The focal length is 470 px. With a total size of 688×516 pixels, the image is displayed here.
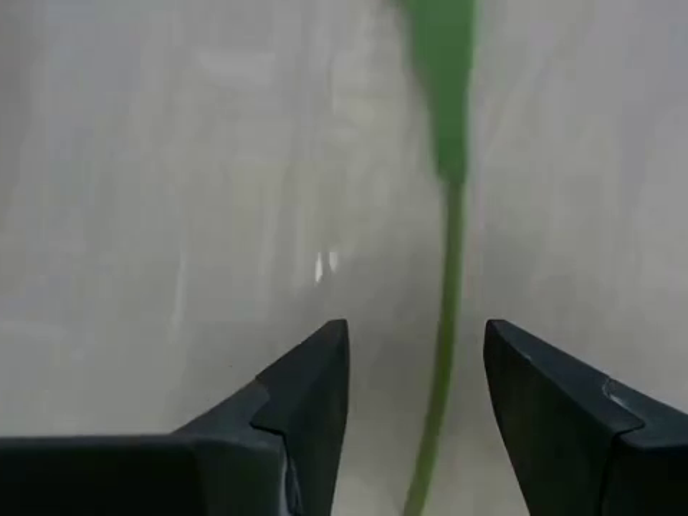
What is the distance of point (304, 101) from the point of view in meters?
0.129

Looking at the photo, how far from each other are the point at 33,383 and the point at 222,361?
0.171ft

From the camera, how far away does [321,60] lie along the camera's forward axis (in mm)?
129

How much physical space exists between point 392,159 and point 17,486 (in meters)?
0.106

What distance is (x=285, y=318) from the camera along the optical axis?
12.5 centimetres

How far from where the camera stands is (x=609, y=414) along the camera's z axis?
0.197ft

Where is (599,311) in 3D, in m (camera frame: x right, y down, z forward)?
(0.067, 0.014, 0.117)

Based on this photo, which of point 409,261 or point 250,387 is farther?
point 409,261

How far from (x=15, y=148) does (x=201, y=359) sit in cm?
7.9

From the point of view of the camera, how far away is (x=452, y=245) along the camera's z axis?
0.400ft

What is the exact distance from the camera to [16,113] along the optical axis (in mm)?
136

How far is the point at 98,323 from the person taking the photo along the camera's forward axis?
129mm

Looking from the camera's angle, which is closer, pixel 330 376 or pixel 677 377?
pixel 330 376

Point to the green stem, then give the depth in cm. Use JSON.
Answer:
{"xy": [449, 273], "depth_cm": 12.2}

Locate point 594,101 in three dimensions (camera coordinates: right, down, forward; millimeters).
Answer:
(68, -43, 122)

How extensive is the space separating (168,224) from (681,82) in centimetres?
14.5

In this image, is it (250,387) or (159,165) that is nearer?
(250,387)

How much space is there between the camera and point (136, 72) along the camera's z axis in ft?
0.439
